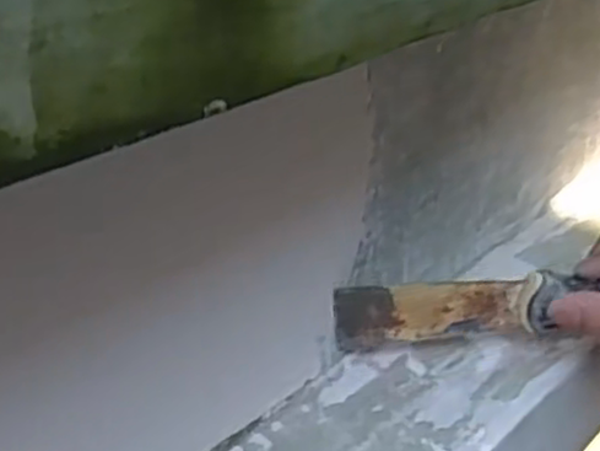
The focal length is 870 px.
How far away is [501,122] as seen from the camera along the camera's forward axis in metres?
0.461

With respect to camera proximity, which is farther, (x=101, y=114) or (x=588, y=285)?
(x=588, y=285)

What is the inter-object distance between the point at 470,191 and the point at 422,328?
90 millimetres

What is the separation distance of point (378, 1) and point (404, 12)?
0.036 feet

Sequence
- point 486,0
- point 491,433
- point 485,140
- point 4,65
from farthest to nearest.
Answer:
point 485,140
point 491,433
point 486,0
point 4,65

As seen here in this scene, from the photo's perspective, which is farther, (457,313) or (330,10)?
(457,313)

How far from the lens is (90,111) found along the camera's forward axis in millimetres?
146

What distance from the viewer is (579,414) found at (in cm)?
43.5

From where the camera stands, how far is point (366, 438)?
37.5cm

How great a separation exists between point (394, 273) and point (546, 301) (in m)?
0.077

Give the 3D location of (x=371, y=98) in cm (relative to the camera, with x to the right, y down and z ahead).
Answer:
(3.1, -5.4, 37.0)

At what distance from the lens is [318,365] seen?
0.411 meters

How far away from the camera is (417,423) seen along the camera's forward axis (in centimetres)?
38.3

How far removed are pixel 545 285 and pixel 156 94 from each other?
280 millimetres

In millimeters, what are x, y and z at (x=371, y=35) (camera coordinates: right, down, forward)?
(16, -42, 192)

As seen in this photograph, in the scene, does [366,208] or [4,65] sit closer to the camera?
[4,65]

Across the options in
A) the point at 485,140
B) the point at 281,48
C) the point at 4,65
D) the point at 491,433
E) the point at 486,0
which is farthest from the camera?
the point at 485,140

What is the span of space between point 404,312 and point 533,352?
0.235ft

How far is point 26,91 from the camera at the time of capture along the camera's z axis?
0.136 m

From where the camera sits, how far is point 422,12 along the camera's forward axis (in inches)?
8.03

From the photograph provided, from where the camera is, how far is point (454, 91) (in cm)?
41.7

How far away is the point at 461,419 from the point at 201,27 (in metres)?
0.271

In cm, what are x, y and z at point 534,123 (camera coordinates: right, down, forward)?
(13.4, -5.8, 48.9)
